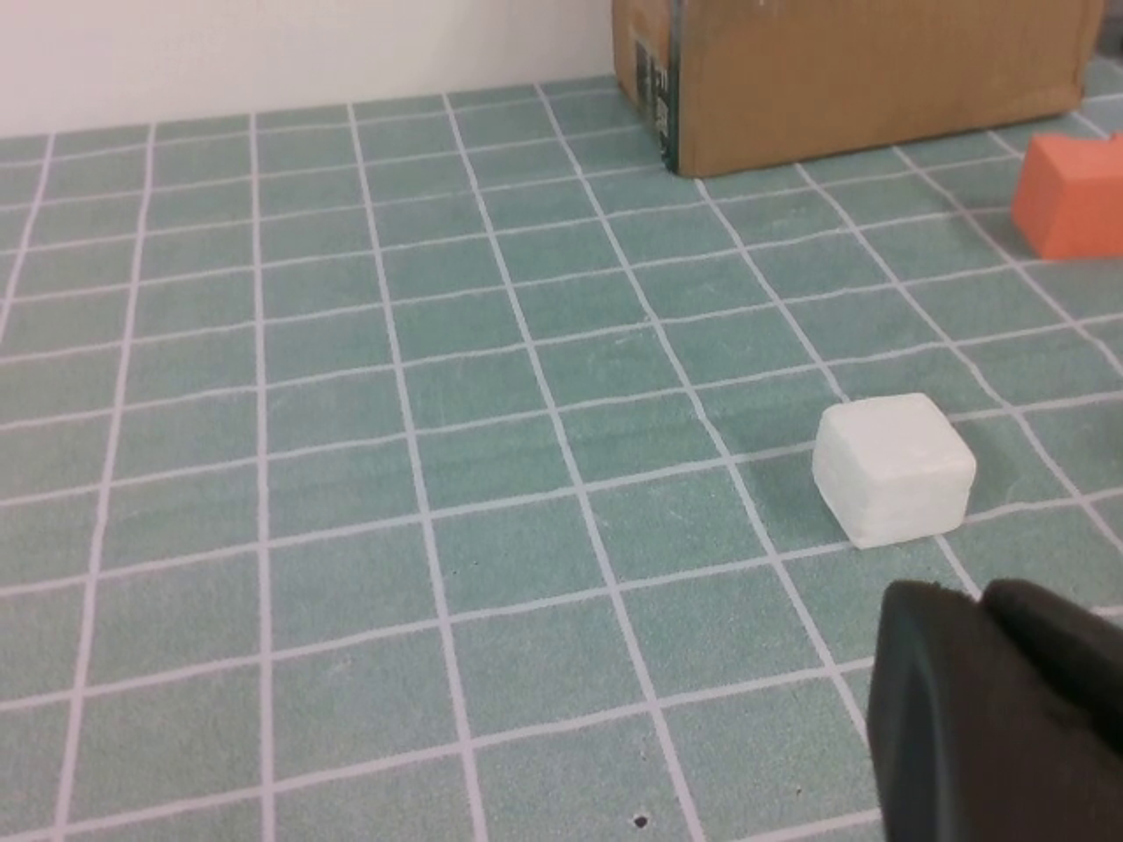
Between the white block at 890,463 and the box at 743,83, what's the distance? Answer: 22.5 centimetres
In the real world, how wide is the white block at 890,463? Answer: 4.6 centimetres
